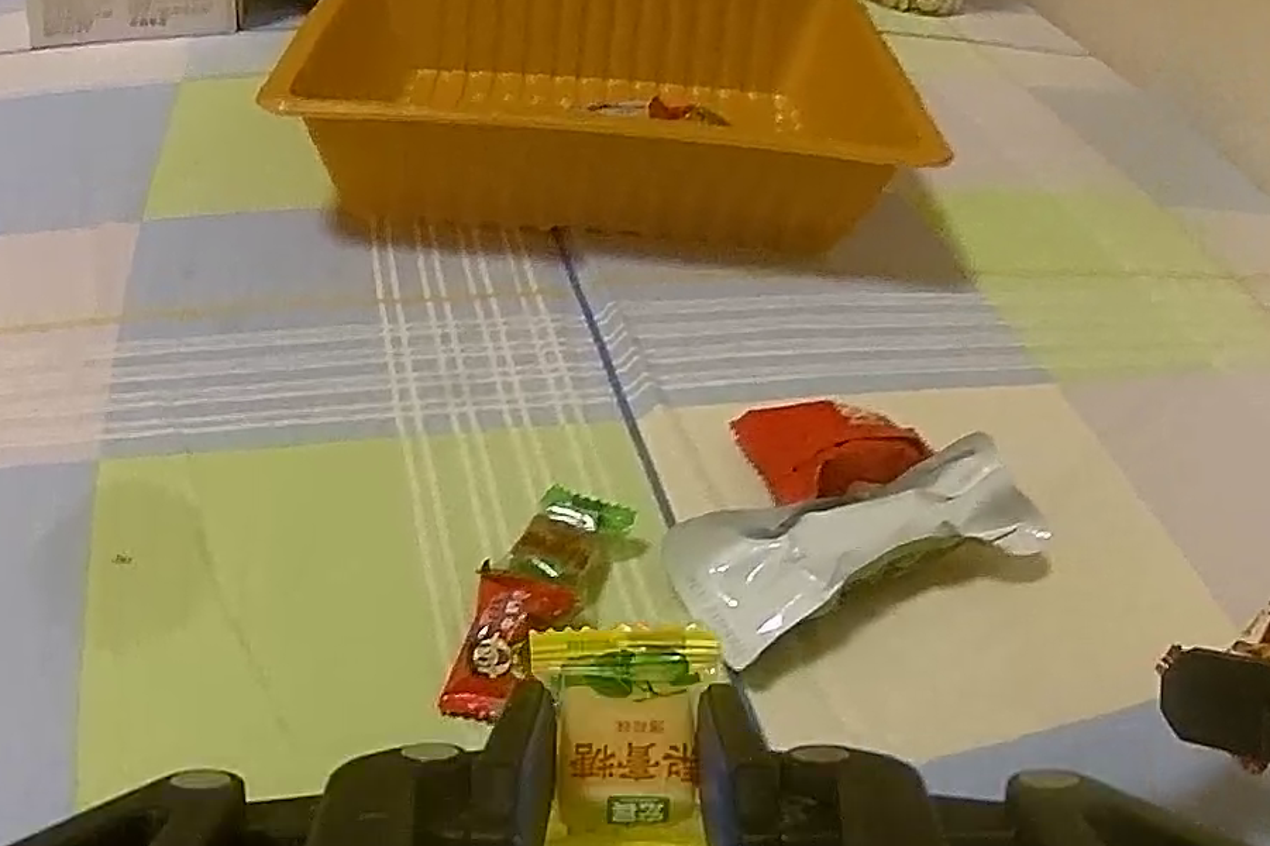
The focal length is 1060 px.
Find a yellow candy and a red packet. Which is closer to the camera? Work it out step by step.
Yellow candy: pixel (629, 759), depth ~ 14.7 cm
Red packet: pixel (822, 444), depth ~ 32.5 cm
Comparison: 14.7 < 32.5
Answer: yellow candy
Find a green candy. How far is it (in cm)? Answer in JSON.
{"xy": [570, 535], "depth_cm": 30.0}
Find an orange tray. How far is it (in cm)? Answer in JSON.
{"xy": [602, 124], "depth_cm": 38.1}
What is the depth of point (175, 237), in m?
0.406
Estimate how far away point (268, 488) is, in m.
0.315
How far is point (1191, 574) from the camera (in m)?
0.331
